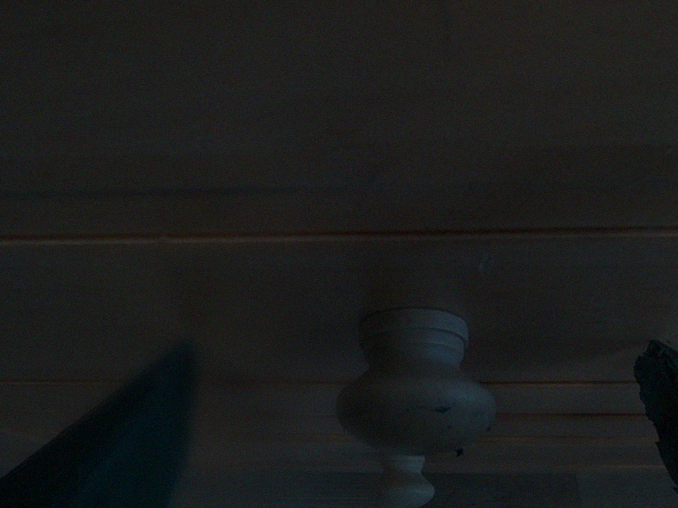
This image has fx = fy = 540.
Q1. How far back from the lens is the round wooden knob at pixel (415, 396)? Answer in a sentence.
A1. By my estimate, the round wooden knob at pixel (415, 396) is 76 millimetres from the camera.

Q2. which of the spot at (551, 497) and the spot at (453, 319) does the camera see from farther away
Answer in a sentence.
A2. Of the spot at (551, 497) and the spot at (453, 319), the more distant from the viewpoint is the spot at (551, 497).

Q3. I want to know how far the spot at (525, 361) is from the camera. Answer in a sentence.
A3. From the lens, the spot at (525, 361) is about 106 millimetres away.

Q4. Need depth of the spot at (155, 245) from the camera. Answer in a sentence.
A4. The camera depth at the spot at (155, 245) is 71 millimetres.

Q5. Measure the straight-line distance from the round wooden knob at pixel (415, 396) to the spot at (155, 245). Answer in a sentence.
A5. The segment joining the round wooden knob at pixel (415, 396) and the spot at (155, 245) has a length of 41 millimetres.

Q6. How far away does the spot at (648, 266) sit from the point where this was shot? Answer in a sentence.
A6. The spot at (648, 266) has a depth from the camera of 71 millimetres.

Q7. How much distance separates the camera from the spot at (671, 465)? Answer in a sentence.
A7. The distance between the lens and the spot at (671, 465) is 88 millimetres.

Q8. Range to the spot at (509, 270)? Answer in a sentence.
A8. The picture puts the spot at (509, 270) at a depth of 72 millimetres.

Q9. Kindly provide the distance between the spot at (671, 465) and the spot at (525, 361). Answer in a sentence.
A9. In the real scene, the spot at (671, 465) and the spot at (525, 361) are separated by 30 millimetres, point to point.

